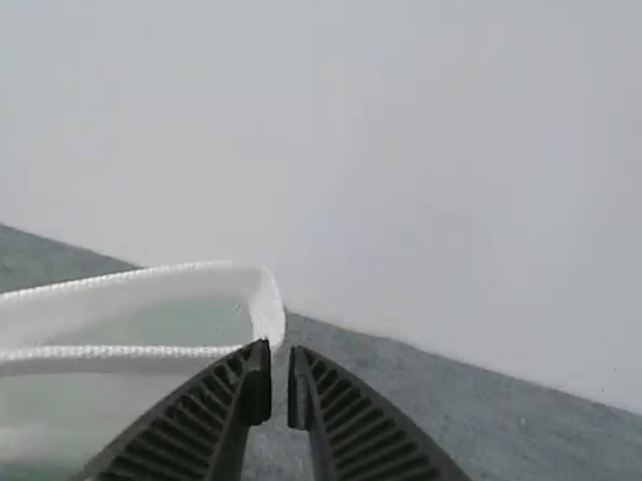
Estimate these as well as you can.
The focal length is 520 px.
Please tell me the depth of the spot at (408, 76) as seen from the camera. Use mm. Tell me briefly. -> Somewhere near 415mm.
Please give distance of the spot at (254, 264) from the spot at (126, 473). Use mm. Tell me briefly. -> Roughly 409mm in a straight line.
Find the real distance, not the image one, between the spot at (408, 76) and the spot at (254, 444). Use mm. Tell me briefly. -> ~293mm
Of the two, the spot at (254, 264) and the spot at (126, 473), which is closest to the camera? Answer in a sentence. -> The spot at (126, 473) is closest.
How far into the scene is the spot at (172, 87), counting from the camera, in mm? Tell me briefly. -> Around 444mm.
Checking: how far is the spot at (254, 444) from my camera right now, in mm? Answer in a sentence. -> It's roughly 322mm from the lens.
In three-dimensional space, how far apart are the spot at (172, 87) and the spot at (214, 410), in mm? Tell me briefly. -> ~392mm
